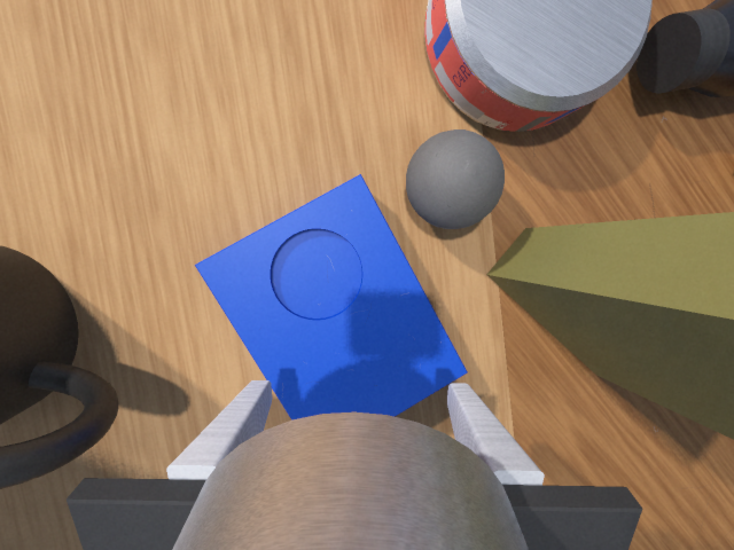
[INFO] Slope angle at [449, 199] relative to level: 38 degrees
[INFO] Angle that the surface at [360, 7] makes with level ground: 0 degrees
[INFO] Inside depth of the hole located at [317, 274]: 0.004 m
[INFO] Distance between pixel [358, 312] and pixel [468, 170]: 0.070 m
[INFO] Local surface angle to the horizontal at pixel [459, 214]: 51 degrees
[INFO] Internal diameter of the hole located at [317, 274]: 0.038 m
